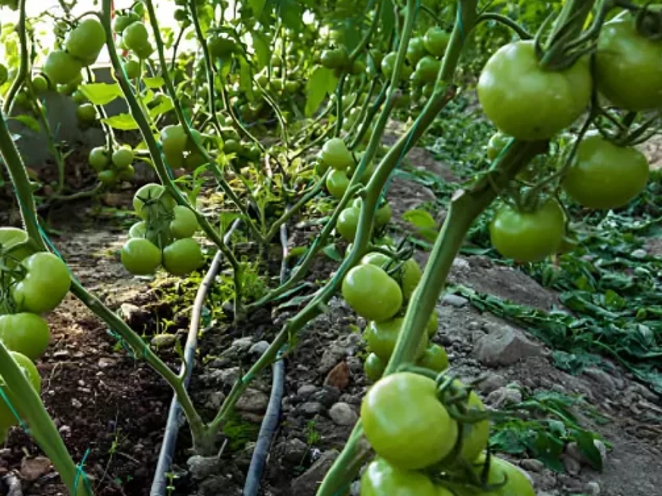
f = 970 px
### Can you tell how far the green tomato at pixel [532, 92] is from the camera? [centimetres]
That's 58.4 centimetres.

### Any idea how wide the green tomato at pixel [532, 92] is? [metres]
Best guess: 0.069 metres.

